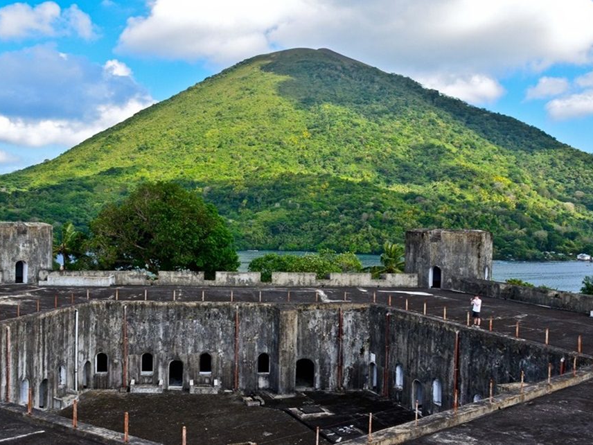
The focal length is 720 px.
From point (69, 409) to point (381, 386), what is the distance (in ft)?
34.8

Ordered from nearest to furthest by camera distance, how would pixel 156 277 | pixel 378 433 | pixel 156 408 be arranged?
pixel 378 433 → pixel 156 408 → pixel 156 277

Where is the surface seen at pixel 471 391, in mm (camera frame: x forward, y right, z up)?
(20216, 4858, -4718)

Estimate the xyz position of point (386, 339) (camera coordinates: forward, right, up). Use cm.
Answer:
(2495, 309, -406)

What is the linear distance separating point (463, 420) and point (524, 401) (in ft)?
6.42

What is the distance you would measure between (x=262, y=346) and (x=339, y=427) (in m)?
5.31

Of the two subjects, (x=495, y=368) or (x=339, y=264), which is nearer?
(x=495, y=368)

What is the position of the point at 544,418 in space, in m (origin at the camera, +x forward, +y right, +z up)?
(12.39, 4.20, -3.32)

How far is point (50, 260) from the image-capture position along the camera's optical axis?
3169 cm

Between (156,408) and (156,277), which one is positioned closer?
(156,408)

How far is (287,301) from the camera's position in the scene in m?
27.0

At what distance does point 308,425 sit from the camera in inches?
847

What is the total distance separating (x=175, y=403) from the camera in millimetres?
23814

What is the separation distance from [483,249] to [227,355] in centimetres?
1276

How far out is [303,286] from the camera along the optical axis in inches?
1261

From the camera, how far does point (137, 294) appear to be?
1104 inches

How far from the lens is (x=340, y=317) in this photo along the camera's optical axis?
25889 millimetres

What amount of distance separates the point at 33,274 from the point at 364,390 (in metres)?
15.4

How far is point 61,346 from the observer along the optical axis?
2330 centimetres

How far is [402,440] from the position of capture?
11.1 metres

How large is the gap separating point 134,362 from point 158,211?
12.9 meters

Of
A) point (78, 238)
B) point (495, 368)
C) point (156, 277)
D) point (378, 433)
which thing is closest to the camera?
point (378, 433)

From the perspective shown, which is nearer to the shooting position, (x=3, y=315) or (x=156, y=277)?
(x=3, y=315)
